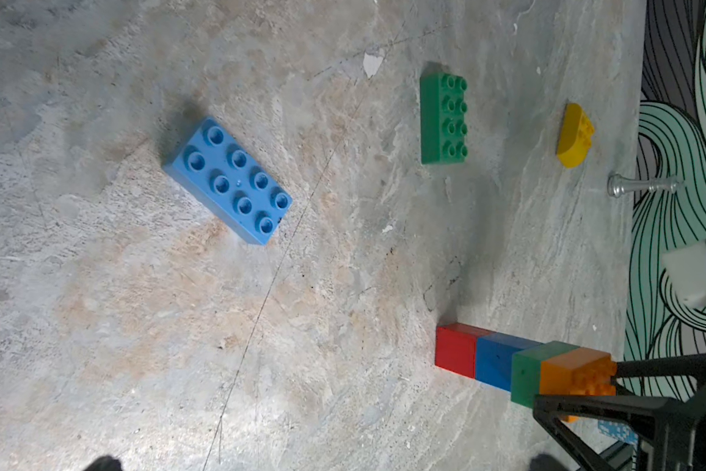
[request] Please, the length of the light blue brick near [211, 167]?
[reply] Somewhere around 6.3 centimetres.
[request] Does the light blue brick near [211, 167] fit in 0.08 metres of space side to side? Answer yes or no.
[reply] Yes.
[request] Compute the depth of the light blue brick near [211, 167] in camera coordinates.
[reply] Somewhere near 20.7 centimetres.
